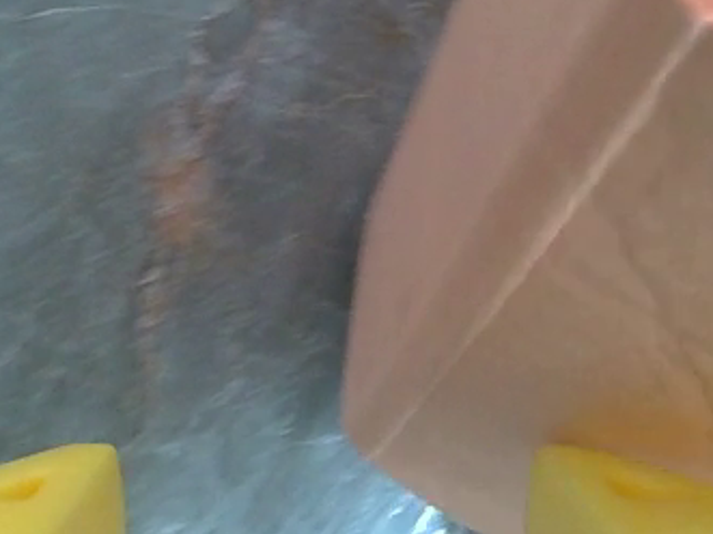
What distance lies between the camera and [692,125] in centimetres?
6.4

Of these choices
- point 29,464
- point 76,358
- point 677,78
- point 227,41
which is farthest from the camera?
point 227,41

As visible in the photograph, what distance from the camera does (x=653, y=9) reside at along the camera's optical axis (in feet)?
0.197

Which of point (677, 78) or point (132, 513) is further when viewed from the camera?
point (132, 513)

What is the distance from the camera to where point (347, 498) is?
0.480 ft

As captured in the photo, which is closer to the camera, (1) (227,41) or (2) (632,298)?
(2) (632,298)

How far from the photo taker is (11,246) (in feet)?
0.399

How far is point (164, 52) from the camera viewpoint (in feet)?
0.455

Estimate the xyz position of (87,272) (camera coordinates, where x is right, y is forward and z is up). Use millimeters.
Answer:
(-41, 127, -1)

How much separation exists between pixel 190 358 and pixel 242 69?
0.167ft

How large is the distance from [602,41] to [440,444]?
0.064m

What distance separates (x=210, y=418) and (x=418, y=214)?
4.9cm

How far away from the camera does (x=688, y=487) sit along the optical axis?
0.270ft

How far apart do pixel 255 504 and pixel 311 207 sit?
50 mm

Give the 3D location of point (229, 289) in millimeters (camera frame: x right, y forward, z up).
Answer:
(-21, 140, -4)

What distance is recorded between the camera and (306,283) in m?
0.148

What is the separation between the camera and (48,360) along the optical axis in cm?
12.2

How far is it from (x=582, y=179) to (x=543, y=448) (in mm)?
33

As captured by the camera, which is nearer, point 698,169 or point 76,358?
point 698,169

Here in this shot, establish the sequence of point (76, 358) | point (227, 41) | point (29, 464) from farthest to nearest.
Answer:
point (227, 41) > point (76, 358) > point (29, 464)

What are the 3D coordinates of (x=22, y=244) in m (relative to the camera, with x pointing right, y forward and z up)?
(-0.049, 0.122, 0.003)

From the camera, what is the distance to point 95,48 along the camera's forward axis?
0.433 feet

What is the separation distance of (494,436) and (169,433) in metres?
0.052
